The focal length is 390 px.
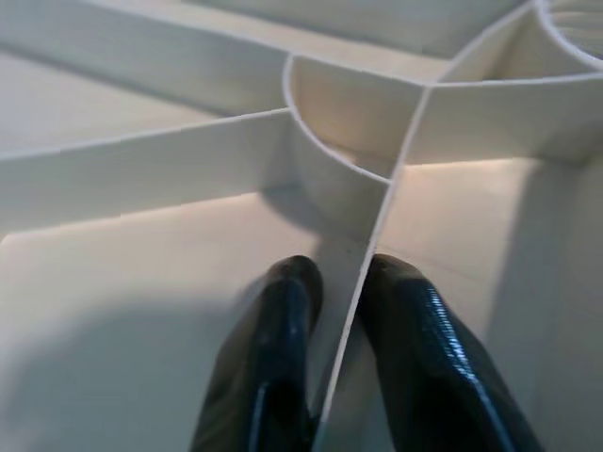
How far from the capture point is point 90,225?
0.423 feet

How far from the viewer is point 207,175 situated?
11.7 cm

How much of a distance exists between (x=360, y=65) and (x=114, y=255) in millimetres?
110

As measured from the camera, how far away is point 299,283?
0.258 feet

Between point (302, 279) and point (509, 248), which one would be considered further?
point (509, 248)

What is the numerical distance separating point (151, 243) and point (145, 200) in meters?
0.01

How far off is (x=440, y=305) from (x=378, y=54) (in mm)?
111

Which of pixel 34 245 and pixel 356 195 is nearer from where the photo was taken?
pixel 356 195

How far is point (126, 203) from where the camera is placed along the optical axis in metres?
0.12

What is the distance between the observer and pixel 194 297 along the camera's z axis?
11.3 cm

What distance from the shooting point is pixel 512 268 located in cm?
10.3

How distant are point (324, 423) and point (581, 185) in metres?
0.10

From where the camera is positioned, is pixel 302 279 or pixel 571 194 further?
pixel 571 194

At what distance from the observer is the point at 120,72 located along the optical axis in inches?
6.19

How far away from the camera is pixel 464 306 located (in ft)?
0.32

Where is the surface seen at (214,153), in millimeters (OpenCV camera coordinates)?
(-27, -22, 110)

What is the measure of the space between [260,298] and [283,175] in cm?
5.2

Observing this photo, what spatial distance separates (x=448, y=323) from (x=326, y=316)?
42 millimetres

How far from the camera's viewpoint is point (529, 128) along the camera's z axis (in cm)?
10.6

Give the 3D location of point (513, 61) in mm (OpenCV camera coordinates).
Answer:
(66, -52, 118)

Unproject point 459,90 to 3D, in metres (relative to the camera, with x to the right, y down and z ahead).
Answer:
(0.039, -0.035, 0.095)
